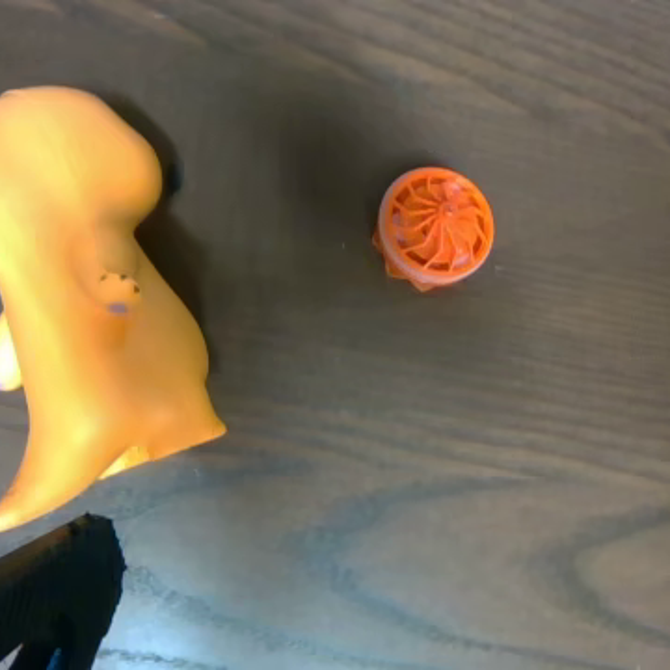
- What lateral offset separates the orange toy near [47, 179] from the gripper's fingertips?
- Looks like 0.11 m to the left.
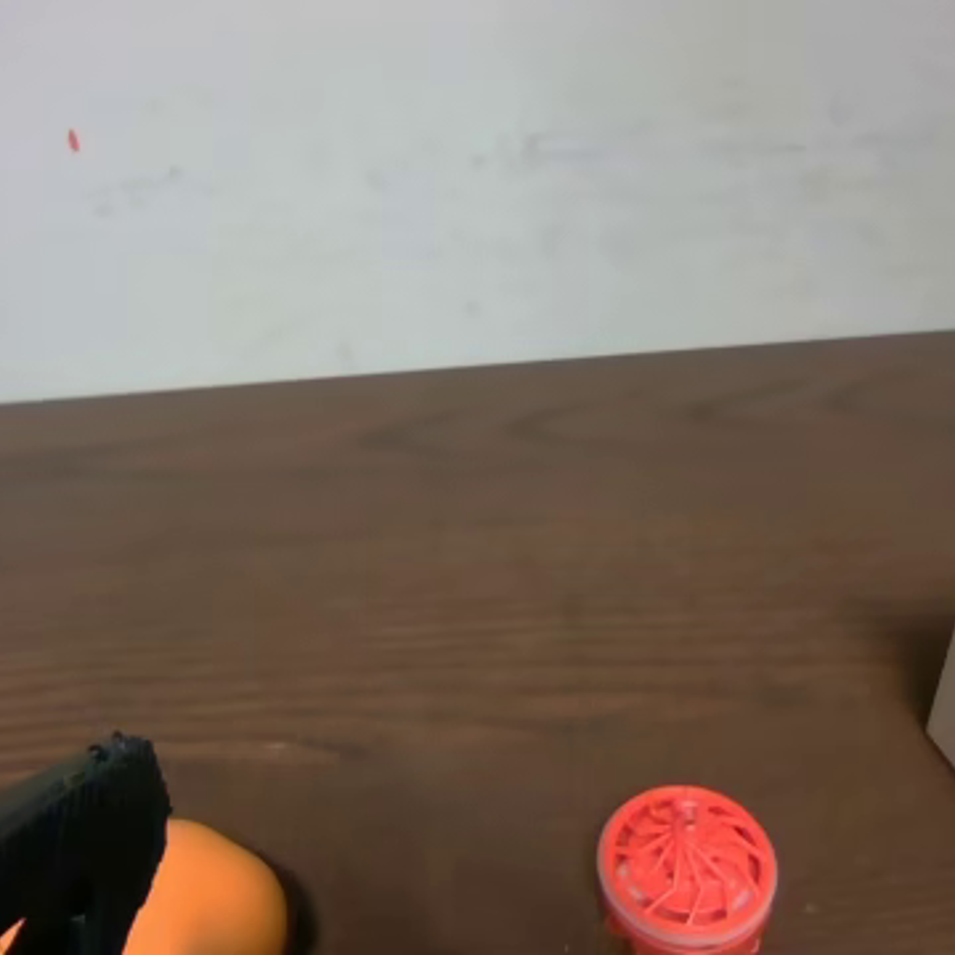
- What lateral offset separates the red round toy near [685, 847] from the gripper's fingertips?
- Looks like 0.04 m to the right.
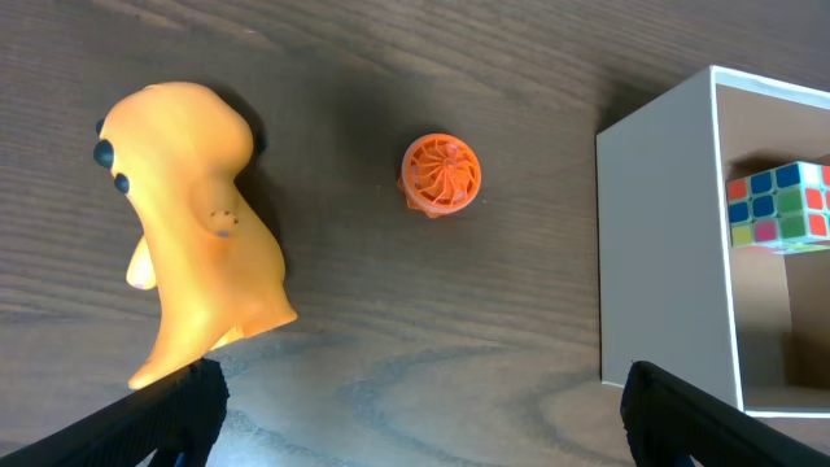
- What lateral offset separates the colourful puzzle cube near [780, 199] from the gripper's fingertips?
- Looks like 0.27 m to the right.
